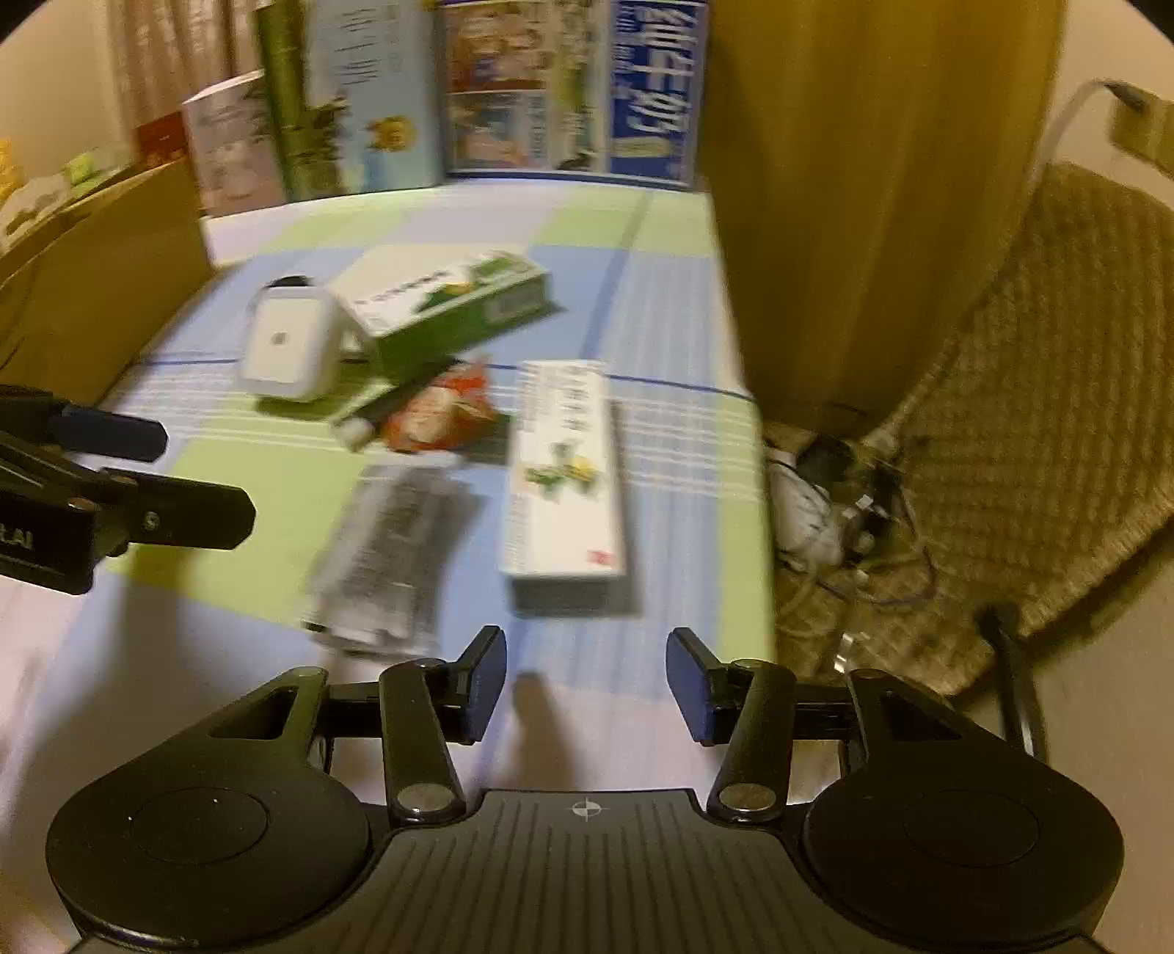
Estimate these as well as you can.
[INFO] depth of the red snack packet at (441, 415): 9.4 inches.
[INFO] the long white box at (566, 478) z-depth: 8.2 inches.
[INFO] camera depth of the quilted chair at (1028, 412): 18.1 inches.
[INFO] approx. length of the red snack packet at (441, 415): 2.1 inches.
[INFO] the green-and-white box at (448, 309) camera distance: 11.3 inches.
[INFO] distance from camera to the silver printed packet at (389, 558): 7.7 inches.
